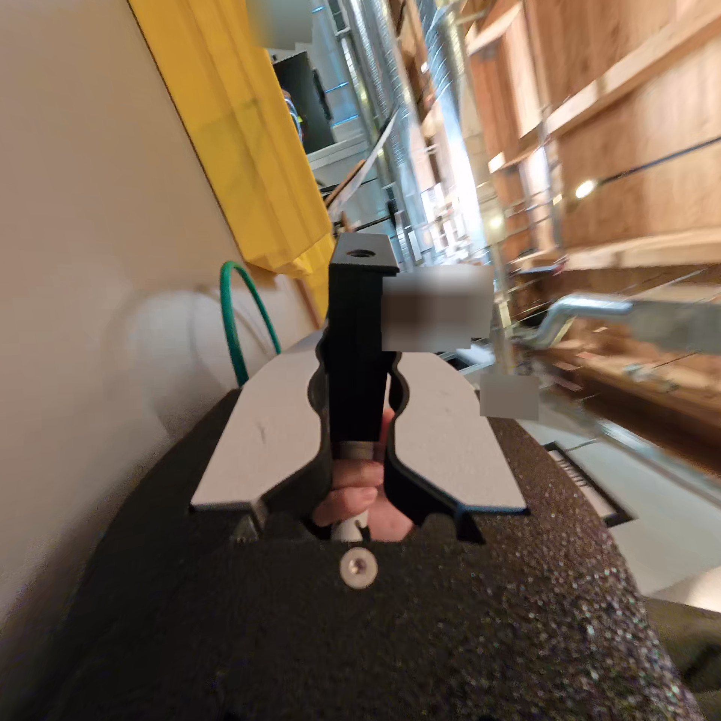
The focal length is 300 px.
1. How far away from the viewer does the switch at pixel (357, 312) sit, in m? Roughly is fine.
0.11 m.
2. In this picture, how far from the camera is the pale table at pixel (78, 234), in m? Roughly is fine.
0.12 m.
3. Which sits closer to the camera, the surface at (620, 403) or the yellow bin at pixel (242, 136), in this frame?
The yellow bin at pixel (242, 136).
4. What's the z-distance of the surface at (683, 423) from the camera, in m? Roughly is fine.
2.89 m.
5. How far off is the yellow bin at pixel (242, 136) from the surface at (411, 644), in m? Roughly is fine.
0.39 m.
